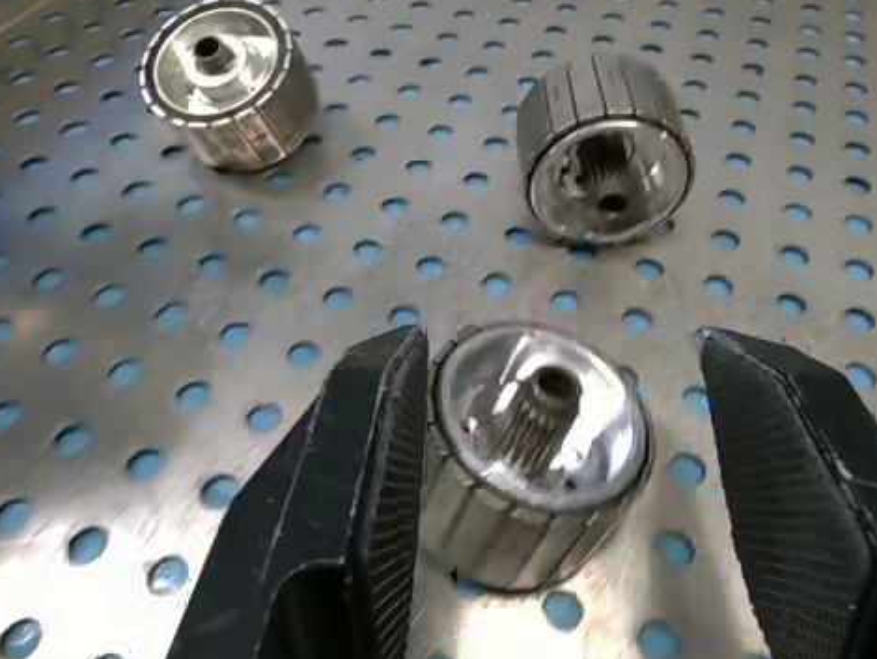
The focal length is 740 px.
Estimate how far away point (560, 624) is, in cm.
10.9
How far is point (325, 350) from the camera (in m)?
0.143
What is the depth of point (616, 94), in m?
0.141
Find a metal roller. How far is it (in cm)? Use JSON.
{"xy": [222, 70], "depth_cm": 16.6}
